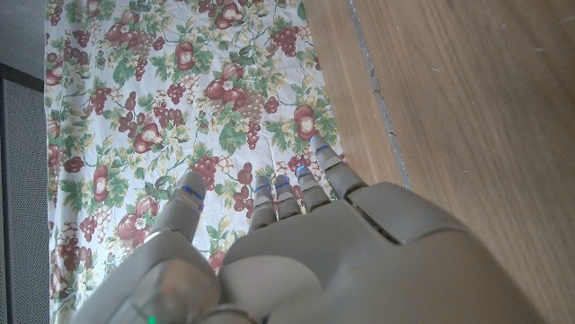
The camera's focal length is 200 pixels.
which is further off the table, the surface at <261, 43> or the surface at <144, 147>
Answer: The surface at <144, 147>
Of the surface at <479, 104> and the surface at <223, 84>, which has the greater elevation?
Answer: The surface at <223, 84>
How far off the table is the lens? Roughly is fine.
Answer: 0.13 metres
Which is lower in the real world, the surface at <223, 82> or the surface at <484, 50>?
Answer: The surface at <484, 50>
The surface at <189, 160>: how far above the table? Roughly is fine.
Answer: 0.40 metres
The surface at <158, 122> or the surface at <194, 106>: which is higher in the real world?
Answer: The surface at <158, 122>
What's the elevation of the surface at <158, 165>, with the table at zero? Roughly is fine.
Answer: 0.49 metres
